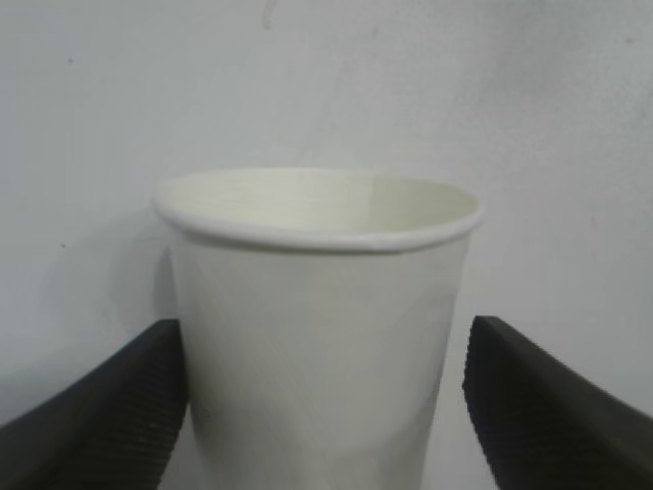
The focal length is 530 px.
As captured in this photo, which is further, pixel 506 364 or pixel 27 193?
pixel 27 193

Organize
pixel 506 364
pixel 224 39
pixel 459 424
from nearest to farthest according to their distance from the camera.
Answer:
1. pixel 506 364
2. pixel 224 39
3. pixel 459 424

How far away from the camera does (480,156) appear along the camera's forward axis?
0.605 feet

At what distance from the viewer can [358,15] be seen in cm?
17.9

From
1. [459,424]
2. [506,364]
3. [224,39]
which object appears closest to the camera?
[506,364]

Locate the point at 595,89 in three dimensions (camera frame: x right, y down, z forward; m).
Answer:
(0.089, -0.048, 0.179)

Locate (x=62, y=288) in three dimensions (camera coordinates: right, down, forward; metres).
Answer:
(-0.088, 0.019, 0.173)

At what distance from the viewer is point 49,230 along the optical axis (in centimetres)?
17.1

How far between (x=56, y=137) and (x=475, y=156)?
0.453ft

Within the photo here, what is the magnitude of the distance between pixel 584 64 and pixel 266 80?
106mm

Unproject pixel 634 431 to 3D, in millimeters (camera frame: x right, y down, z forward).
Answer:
(42, 28, 74)

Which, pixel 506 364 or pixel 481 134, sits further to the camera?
pixel 481 134

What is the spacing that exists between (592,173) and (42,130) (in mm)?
181

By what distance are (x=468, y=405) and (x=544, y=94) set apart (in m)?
0.112

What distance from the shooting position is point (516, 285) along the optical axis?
0.187 meters

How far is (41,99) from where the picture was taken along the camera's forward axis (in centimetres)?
16.6

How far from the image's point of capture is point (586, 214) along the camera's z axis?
0.601ft

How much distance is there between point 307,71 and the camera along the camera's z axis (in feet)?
0.581

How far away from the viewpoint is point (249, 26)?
17.0 cm

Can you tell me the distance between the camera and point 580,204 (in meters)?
0.183

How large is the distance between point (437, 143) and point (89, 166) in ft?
0.378

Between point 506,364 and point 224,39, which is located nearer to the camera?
point 506,364

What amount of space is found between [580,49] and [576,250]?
6.8 cm
